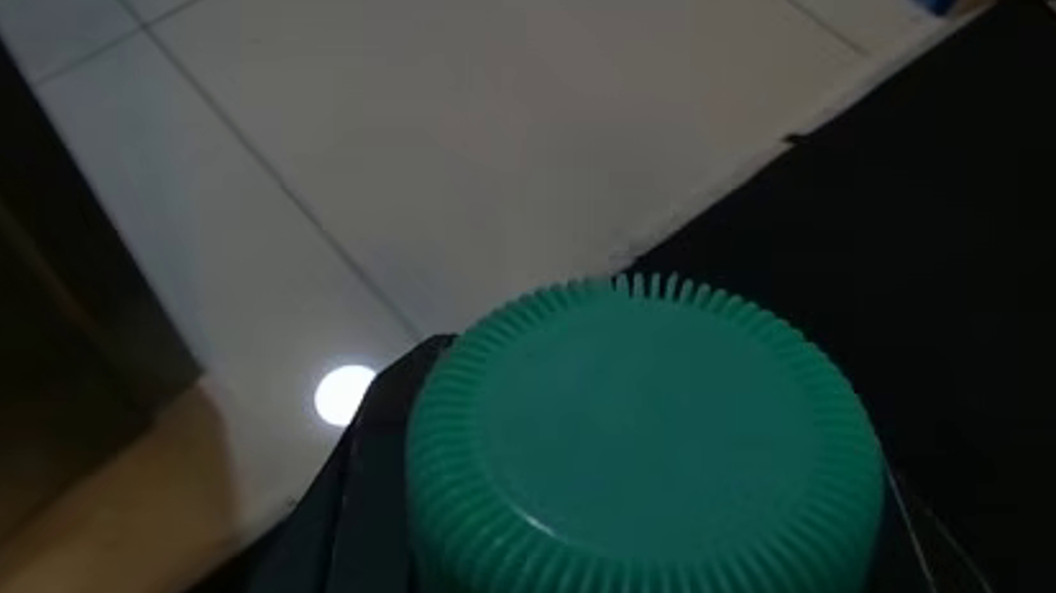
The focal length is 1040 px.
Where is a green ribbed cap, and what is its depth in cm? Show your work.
Pixel: (648, 486)
Edge pixels: (410, 520), (875, 520)
Apparent span = 875 − 410 = 465 px
Real span ≈ 2.9 cm
Distance = focal length × real span / apparent span = 1040 × 2.9 / 465 = 6.5 cm
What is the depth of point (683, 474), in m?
0.065
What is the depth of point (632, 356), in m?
0.072
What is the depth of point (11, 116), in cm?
59.5
